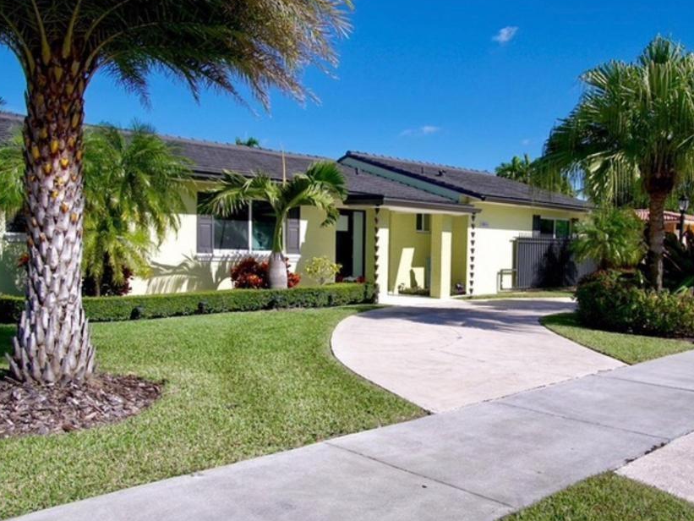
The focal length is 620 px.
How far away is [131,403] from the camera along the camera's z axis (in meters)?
6.04

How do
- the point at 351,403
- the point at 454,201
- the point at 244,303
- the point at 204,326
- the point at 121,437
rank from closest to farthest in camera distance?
the point at 121,437
the point at 351,403
the point at 204,326
the point at 244,303
the point at 454,201

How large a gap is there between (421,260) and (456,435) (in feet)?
49.3

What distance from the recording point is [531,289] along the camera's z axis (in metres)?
22.5

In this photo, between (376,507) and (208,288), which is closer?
(376,507)

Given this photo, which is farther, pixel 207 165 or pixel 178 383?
pixel 207 165

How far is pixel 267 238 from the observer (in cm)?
1629

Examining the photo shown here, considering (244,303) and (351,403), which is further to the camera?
(244,303)

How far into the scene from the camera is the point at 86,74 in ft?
20.8

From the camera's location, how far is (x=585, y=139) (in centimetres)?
1284

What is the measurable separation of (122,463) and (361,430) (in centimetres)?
216

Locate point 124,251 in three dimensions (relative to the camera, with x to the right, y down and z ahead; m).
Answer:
(-4.32, -0.17, 11.68)

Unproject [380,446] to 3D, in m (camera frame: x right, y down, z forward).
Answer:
(0.28, 1.57, 5.23)

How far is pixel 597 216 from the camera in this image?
19.8m

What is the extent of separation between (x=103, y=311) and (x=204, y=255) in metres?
4.11

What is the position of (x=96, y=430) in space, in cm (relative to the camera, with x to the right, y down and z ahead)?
(-222, 151, 526)

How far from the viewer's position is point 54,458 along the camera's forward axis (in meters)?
4.57

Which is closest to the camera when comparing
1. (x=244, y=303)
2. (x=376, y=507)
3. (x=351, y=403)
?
(x=376, y=507)

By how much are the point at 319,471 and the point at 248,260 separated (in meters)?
11.0

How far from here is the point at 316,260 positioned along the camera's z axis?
16166 millimetres

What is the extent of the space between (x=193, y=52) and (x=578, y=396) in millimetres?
5704

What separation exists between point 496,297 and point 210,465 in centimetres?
1582

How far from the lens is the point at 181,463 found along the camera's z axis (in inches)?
182
